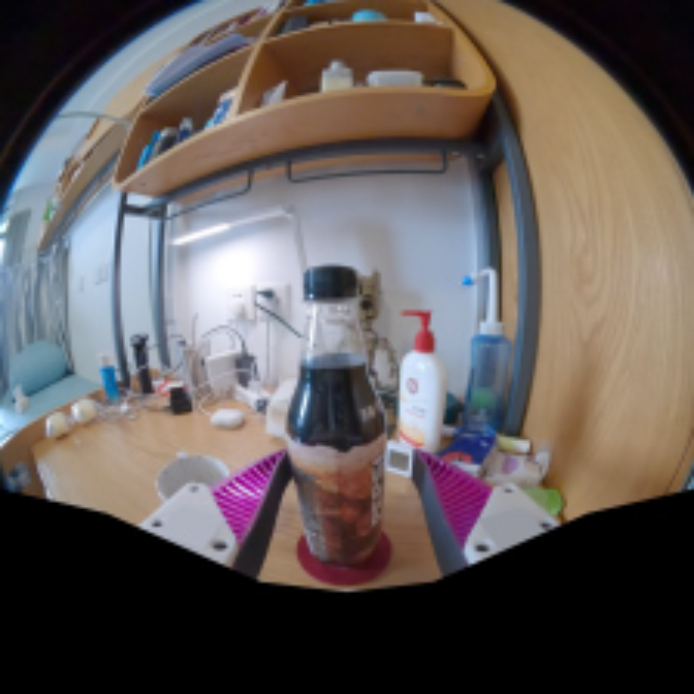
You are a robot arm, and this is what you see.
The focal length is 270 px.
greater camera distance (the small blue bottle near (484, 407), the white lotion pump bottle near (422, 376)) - The small blue bottle
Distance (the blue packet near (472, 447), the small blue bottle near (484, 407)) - 80 millimeters
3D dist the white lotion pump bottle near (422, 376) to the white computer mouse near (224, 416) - 343 millimeters
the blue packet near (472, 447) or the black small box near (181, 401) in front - The blue packet
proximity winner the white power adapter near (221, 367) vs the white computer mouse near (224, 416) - The white computer mouse
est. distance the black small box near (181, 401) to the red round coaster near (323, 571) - 447 millimeters
